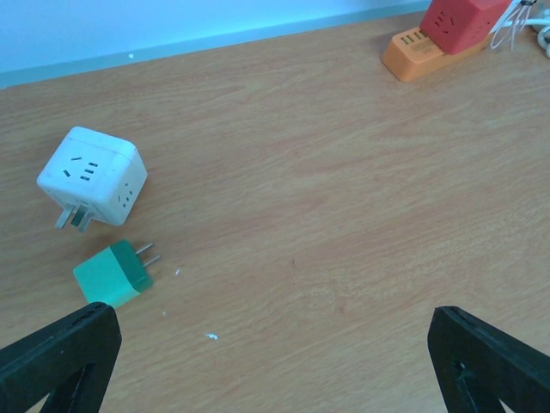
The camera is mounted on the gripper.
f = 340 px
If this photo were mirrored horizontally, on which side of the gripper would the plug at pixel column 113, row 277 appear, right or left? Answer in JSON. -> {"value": "right"}
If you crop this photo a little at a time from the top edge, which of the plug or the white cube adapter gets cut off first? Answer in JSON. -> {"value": "the white cube adapter"}
